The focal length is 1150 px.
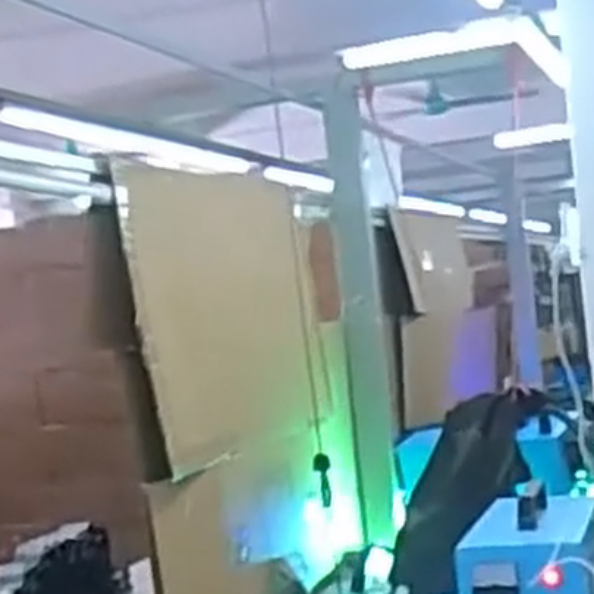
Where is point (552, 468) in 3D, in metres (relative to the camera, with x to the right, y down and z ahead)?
(0.579, 0.389, 2.551)

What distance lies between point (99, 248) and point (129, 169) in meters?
0.134

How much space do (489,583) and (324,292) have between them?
1.309m

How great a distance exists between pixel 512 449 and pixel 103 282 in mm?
1166

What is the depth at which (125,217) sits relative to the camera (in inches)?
72.94

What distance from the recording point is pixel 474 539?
5.911 feet

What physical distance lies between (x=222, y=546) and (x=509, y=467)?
0.863m

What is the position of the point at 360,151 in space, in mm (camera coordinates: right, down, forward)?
(158, -359, 2868)

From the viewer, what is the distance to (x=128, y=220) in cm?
185.8

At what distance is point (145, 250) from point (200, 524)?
0.465 meters

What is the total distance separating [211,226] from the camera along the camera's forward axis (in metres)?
2.056

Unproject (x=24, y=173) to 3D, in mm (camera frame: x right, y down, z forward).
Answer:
(-581, -262, 2549)

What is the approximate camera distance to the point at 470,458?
2621 millimetres

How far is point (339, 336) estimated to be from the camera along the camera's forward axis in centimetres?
277.4

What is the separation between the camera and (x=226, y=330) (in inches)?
81.12

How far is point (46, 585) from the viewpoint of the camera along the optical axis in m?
2.388

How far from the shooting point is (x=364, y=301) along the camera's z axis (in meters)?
2.861
